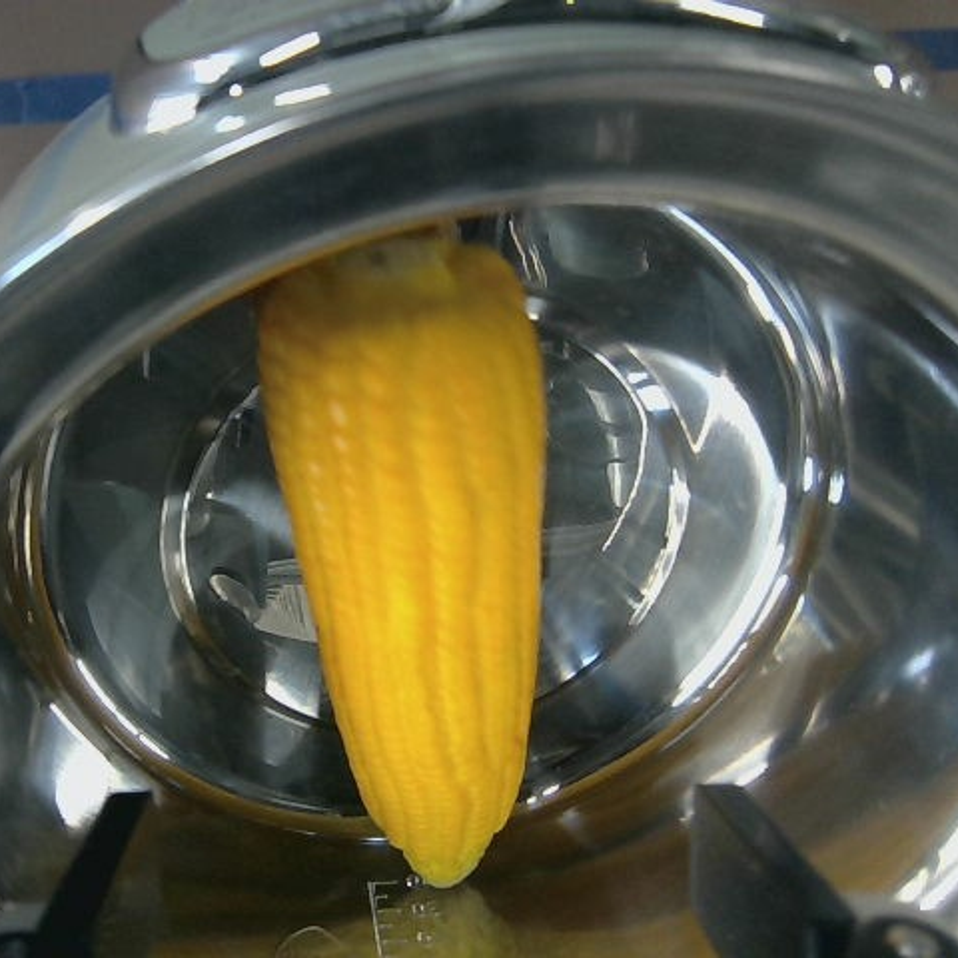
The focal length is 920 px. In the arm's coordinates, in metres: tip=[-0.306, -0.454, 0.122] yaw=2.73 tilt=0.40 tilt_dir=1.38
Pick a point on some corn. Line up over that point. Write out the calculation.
Corn: pixel (400, 348)
Where the gripper would land: (393, 704)
Error right in the picture ≈ 0.000 m
Error up in the picture ≈ 0.075 m
Picture right, in the arm's axes = (cos(yaw), sin(yaw)) = (cos(2.73), sin(2.73)) = (-0.916, 0.400)
Picture up, in the arm's axes = (-sin(yaw), cos(yaw)) = (-0.400, -0.916)
Move = error right × picture right + error up × picture up = 0.000 × (-0.916, 0.400) + 0.075 × (-0.400, -0.916) = (-0.030, -0.069) m
Goal = tip + move = (-0.306, -0.454) + (-0.030, -0.069) = (-0.336, -0.523) m
Distance to move = √((-0.030)² + (-0.069)²) = 0.075 m
Lined up before moving (within 0.02 m)? 0.075 ≥ 0.02, so no
